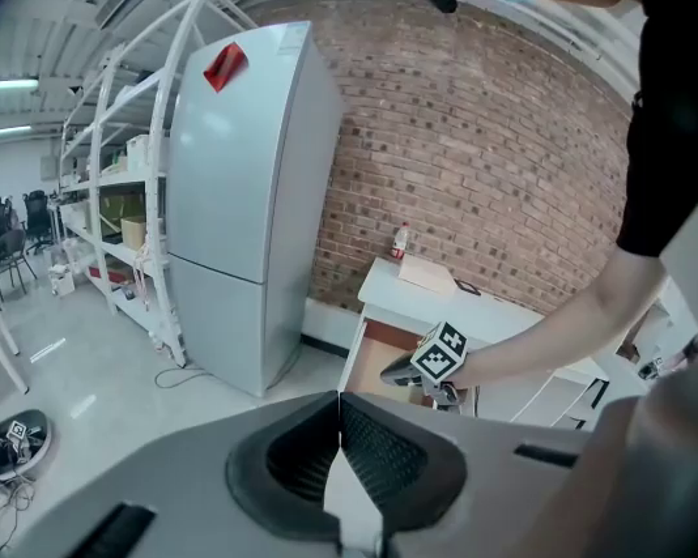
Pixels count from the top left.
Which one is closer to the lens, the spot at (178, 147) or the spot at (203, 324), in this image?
spot at (178, 147)
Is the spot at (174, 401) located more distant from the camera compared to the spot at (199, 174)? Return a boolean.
true
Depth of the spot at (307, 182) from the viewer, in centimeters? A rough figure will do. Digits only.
77
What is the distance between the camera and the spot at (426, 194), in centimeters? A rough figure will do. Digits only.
100
